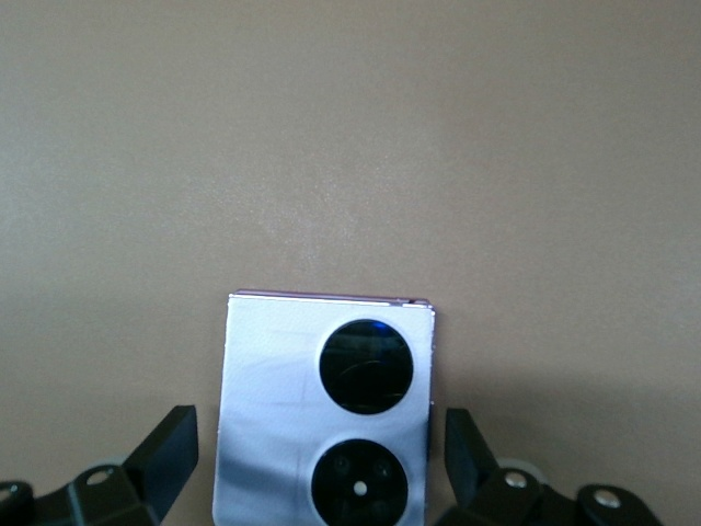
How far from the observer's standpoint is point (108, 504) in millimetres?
96

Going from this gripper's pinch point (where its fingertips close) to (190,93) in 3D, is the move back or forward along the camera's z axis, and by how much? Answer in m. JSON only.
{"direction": "forward", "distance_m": 0.019}

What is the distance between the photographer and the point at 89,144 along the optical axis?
7.31 inches

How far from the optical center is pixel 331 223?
0.169 metres

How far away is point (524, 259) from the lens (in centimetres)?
15.9

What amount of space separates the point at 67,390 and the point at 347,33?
190mm

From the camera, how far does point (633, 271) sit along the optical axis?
15.4 cm

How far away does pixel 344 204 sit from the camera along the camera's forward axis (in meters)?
0.169

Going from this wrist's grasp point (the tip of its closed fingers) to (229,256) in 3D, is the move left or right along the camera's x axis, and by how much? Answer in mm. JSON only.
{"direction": "left", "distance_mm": 40}

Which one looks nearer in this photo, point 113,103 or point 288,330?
point 288,330

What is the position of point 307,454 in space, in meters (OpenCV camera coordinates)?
(-0.016, 0.065, 0.145)

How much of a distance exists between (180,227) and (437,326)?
112 millimetres

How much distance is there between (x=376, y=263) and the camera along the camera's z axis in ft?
0.542

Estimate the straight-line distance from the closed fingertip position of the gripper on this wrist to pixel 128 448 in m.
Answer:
0.081

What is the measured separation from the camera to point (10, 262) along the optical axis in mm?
184

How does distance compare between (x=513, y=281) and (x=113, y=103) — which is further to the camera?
(x=113, y=103)

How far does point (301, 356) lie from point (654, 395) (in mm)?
126

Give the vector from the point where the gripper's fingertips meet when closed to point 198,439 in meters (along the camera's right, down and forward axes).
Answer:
(-0.050, 0.009, 0.002)

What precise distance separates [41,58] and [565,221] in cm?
24.0

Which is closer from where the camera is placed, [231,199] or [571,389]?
[571,389]

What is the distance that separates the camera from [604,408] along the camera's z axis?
150 mm

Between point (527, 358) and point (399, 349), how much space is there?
4.9cm

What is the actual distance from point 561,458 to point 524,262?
7.1cm

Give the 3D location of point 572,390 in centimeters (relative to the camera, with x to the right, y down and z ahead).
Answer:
(7.9, 4.6, 15.2)

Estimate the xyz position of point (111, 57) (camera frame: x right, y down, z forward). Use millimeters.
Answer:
(-109, -93, 189)
